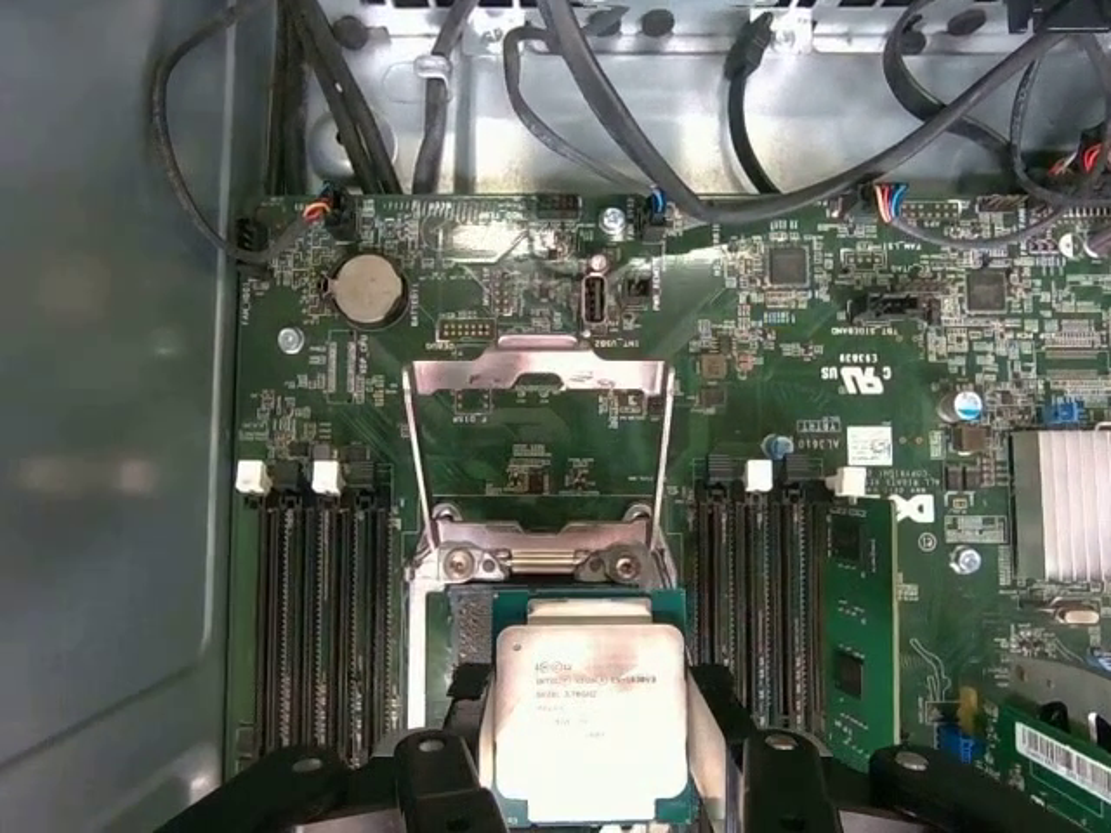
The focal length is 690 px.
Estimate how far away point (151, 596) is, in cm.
16.5
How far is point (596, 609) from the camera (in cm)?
16.1
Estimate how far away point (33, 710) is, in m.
0.128
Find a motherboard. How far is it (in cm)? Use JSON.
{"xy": [816, 424], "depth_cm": 19.8}
